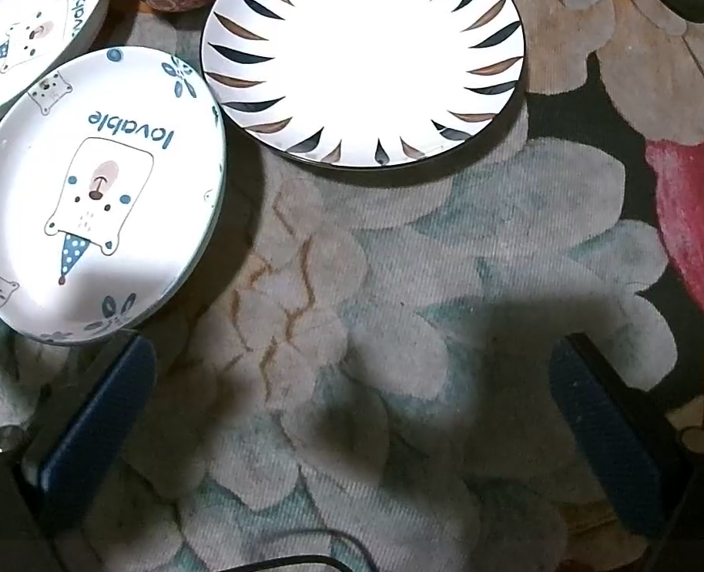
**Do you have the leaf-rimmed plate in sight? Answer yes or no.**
yes

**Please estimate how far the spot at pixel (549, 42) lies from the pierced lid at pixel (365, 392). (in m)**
This photo doesn't show any pierced lid.

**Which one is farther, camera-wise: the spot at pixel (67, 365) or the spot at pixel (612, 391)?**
the spot at pixel (67, 365)

